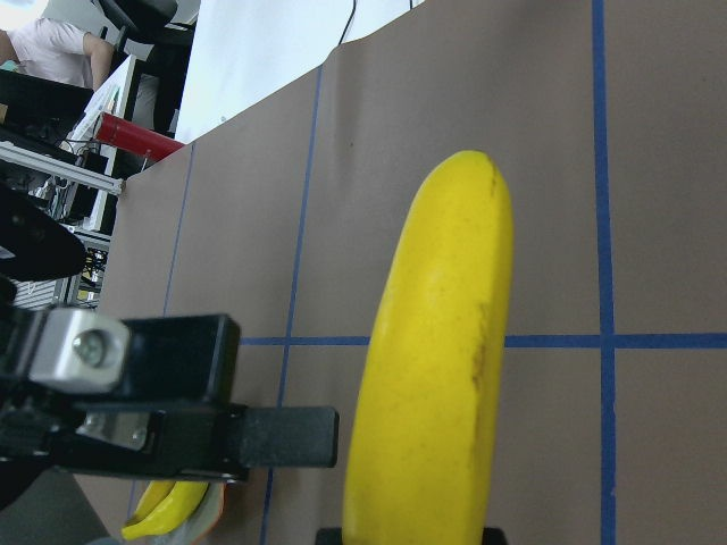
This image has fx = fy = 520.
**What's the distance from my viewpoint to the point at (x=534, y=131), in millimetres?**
469 mm

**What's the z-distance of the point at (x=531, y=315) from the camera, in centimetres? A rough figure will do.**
43 cm

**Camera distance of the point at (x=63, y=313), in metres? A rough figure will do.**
0.11 m

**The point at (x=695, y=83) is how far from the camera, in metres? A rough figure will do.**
0.38 m

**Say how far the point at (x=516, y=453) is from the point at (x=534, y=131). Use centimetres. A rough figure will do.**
28 cm

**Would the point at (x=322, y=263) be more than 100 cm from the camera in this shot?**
no

